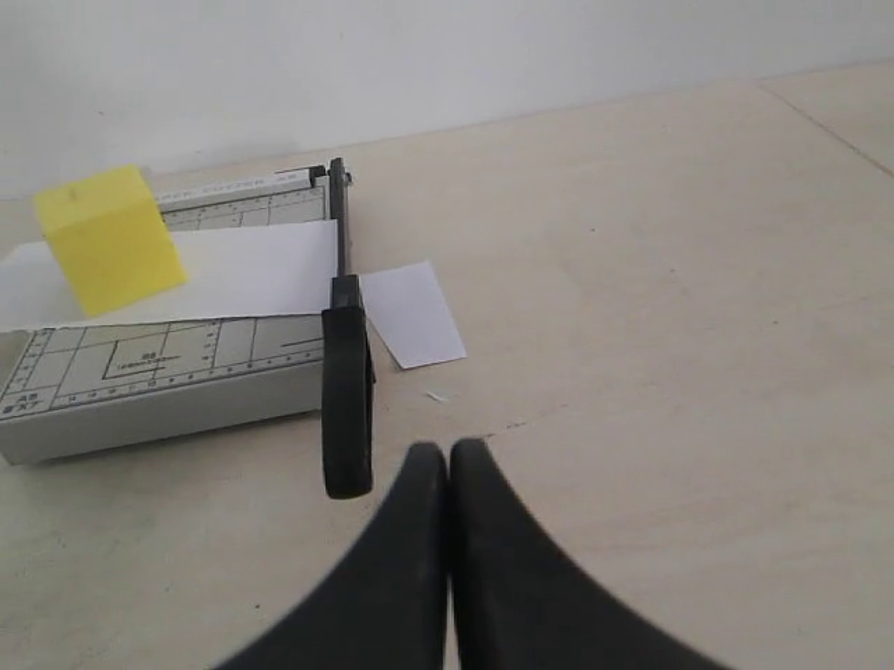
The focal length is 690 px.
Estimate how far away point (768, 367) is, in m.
0.36
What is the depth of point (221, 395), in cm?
35.5
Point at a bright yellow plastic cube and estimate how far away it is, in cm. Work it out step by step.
Location: (106, 236)
Endpoints: (85, 180), (133, 301)
Apparent span = sqrt((133 - 85)^2 + (301 - 180)^2) = 130 px
Actual span ≈ 7.9 cm
Depth = focal length * actual span / apparent span = 690 * 7.9 / 130 = 41.9 cm
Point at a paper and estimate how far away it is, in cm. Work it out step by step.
Location: (408, 310)
Endpoints: (377, 330), (446, 303)
Apparent span = sqrt((446 - 377)^2 + (330 - 303)^2) = 74 px
Actual span ≈ 4.7 cm
Depth = focal length * actual span / apparent span = 690 * 4.7 / 74 = 43.8 cm
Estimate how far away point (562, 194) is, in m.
0.53
